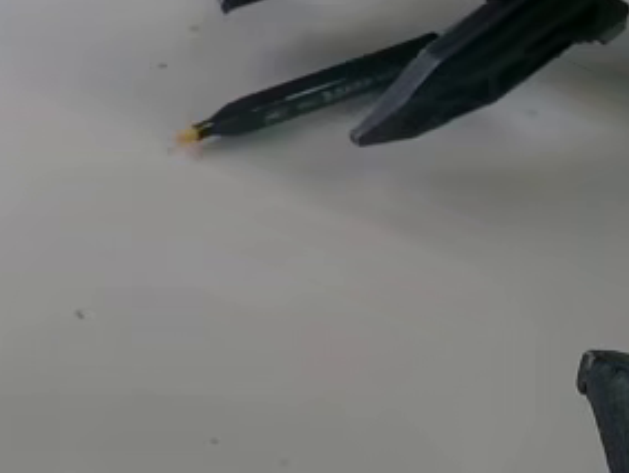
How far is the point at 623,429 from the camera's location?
98mm

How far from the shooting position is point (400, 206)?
0.249m

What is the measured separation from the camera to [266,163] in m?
0.256

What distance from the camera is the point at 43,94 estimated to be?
26.7 centimetres

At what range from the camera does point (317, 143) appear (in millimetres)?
264

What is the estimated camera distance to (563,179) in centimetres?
26.7

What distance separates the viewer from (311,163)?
0.258 metres

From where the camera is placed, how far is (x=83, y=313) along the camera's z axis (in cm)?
20.8

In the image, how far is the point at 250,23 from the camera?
0.306m
